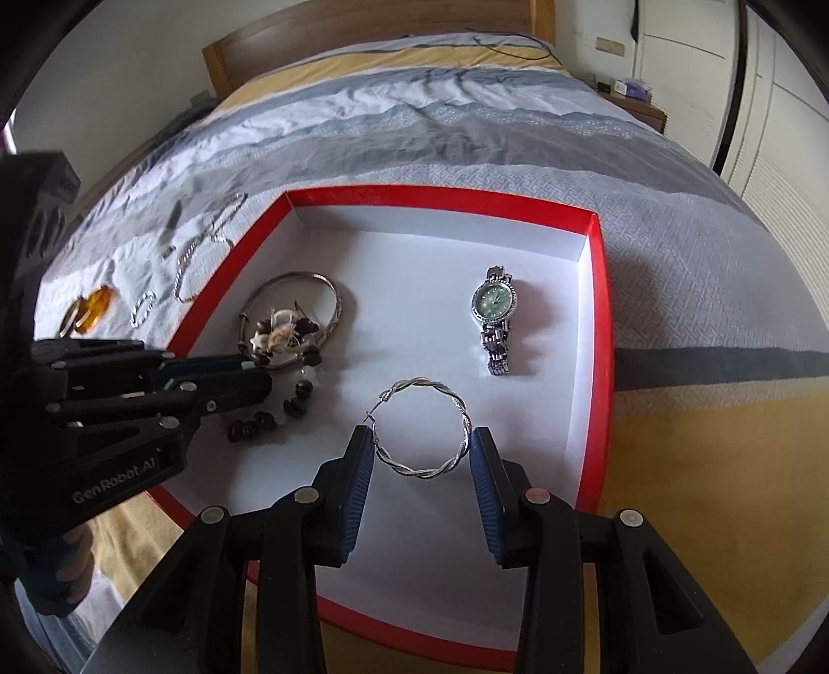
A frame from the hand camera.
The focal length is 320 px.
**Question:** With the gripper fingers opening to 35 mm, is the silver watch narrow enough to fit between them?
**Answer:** Yes.

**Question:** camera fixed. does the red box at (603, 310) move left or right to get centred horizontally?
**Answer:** Left.

